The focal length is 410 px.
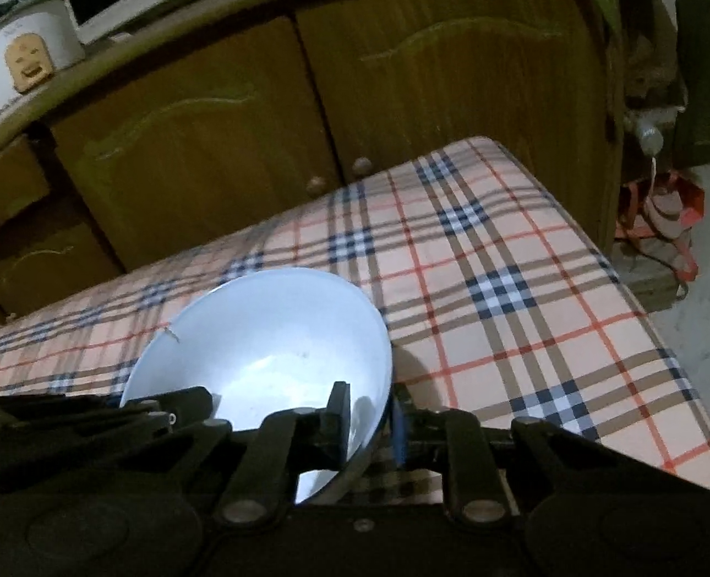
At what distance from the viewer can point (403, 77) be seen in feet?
1.379

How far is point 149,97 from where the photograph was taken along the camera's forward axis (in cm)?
41.7

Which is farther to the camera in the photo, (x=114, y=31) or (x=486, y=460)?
(x=114, y=31)

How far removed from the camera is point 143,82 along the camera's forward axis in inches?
15.89

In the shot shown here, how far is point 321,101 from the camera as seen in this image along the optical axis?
1.439 ft

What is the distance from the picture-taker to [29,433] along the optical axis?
0.090 m

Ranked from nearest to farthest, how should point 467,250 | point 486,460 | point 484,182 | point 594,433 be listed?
1. point 486,460
2. point 594,433
3. point 467,250
4. point 484,182

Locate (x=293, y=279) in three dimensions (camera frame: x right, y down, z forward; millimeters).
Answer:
(-29, -4, 194)

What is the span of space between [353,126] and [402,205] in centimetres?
14.1

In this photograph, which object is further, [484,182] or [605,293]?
[484,182]

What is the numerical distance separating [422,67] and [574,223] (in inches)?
9.80

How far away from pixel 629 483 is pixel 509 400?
0.163 meters

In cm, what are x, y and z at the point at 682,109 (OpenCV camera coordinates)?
(60.9, -33.9, 53.0)

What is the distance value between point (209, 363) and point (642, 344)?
0.245 metres

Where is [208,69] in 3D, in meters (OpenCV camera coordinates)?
(-0.169, -0.252, 0.404)

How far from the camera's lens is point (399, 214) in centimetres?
37.4

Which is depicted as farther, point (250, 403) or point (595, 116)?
point (595, 116)

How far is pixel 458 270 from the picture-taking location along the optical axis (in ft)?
0.974

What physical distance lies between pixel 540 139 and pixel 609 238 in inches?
10.61

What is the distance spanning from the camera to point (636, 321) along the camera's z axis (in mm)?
214

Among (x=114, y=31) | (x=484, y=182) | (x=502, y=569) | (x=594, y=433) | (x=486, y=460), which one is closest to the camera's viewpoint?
(x=502, y=569)

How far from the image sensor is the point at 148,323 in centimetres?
34.7

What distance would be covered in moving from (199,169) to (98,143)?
0.155 metres
